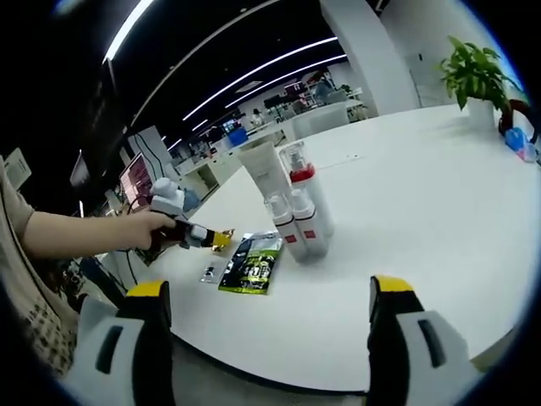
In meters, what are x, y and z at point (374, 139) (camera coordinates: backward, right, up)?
(-0.592, 0.422, 0.254)

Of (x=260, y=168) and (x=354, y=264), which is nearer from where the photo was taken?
(x=354, y=264)

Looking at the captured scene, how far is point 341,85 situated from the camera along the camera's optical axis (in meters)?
4.389

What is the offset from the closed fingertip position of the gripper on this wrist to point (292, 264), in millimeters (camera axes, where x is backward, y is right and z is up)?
(-160, 28, -50)

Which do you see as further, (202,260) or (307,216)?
(202,260)

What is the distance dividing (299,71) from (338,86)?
4.328 feet

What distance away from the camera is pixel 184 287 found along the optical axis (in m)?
0.349

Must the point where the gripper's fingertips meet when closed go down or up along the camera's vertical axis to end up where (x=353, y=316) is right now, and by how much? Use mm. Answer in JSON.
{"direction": "down", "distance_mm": 81}

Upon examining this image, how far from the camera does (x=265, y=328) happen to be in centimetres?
19.9

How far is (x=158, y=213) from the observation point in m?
0.277

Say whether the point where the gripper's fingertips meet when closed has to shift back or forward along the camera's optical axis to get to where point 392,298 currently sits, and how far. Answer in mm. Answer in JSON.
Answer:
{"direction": "back", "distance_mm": 66}

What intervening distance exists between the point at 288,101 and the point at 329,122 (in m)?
4.167

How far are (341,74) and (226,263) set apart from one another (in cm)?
611.7

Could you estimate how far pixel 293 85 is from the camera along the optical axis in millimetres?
4195

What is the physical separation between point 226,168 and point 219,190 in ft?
7.455

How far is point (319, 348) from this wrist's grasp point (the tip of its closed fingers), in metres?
0.122

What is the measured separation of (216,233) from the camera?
350mm

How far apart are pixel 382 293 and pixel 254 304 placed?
22.4 centimetres

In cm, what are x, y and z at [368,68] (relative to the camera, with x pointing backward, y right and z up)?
(-163.3, 136.9, 185.7)

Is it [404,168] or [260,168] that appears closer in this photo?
[260,168]

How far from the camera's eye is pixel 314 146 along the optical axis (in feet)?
2.725

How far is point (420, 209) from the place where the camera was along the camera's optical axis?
23.0 centimetres

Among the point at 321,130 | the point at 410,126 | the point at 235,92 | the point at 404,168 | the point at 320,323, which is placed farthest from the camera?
the point at 235,92

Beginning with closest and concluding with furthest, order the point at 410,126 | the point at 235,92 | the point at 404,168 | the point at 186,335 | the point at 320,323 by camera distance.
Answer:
1. the point at 320,323
2. the point at 186,335
3. the point at 404,168
4. the point at 410,126
5. the point at 235,92

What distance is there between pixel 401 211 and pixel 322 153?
1.614ft

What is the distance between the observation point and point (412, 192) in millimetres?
271

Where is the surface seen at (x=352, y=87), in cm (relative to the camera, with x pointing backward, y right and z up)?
(-431.7, 266.5, 365.3)
